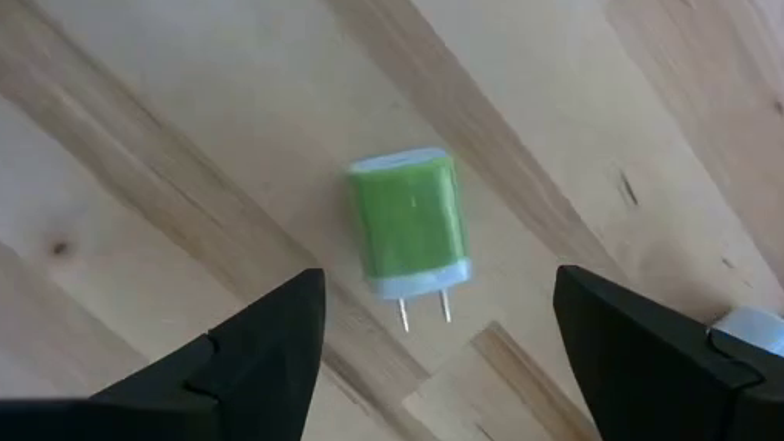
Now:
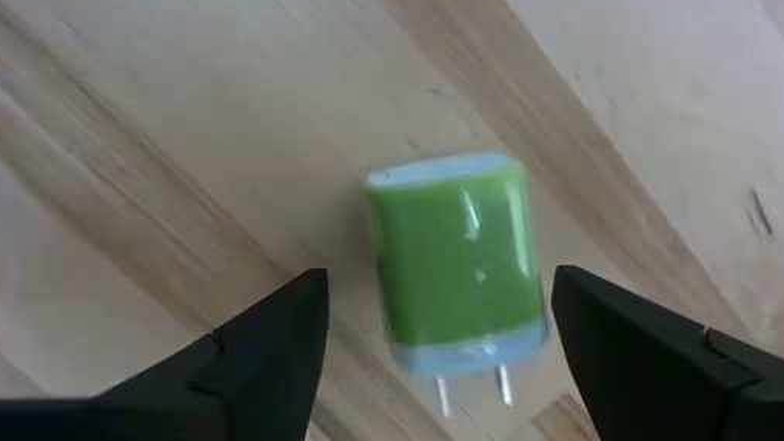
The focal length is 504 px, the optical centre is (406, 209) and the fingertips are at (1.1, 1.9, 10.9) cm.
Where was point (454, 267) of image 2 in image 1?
[407, 225]
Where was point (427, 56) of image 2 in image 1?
[388, 80]
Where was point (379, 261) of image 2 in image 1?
[357, 223]
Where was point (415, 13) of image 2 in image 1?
[378, 49]
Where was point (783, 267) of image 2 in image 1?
[646, 228]
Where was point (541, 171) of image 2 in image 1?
[470, 161]
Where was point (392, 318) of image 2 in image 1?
[366, 260]
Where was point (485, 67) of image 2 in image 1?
[430, 87]
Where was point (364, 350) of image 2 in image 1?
[348, 294]
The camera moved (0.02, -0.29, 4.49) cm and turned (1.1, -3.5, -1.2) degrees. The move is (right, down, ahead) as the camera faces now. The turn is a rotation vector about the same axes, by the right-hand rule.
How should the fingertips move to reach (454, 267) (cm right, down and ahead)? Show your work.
Match in image 1: (407, 225)
Lens distortion: small
Without the rotation = (407, 225) rotated by (-1.1, 3.5, 1.2) degrees = (437, 235)
Parallax in y = 235 − 267 = -32 px
Pixels from centre = 235 − 209 = 26 px
Depth = (focal length × move down − pixels from centre × move ahead) / parallax = (504 × (-0.29) − 26 × 4.49) / (-32) = (-146.16 − 116.74) / (-32) = -262.9 / (-32) = 8.2 cm
Right of the camera = (x − centre x) × depth / focal length = (454 − 406) × 8.2 / 504 = 0.8 cm
Down from the camera = (y − centre y) × depth / focal length = (267 − 209) × 8.2 / 504 = 0.9 cm
Offset = (right, down, depth) − fingertips = (0.8, 0.9, 8.2) − (1.1, 1.9, 10.9) = (-0.3, -1.0, -2.7) cm
Between the fingers? no
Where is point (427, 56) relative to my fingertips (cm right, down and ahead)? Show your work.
Match in image 1: (388, 80)
Lens distortion: small
Without the rotation = (388, 80) rotated by (-1.1, 3.5, 1.2) degrees = (421, 90)
Parallax in y = 90 − 56 = 34 px
Pixels from centre = 90 − 209 = -119 px
Depth = (focal length × move down − pixels from centre × move ahead) / parallax = (504 × (-0.29) − (-119) × 4.49) / 34 = (-146.16 − (-534.31)) / 34 = 388.15 / 34 = 11.4 cm
Right of the camera = (x − centre x) × depth / focal length = (427 − 406) × 11.4 / 504 = 0.5 cm
Down from the camera = (y − centre y) × depth / focal length = (56 − 209) × 11.4 / 504 = -3.5 cm
Offset = (right, down, depth) − fingertips = (0.5, -3.5, 11.4) − (1.1, 1.9, 10.9) = (-0.6, -5.4, 0.5) cm
Between the fingers? no
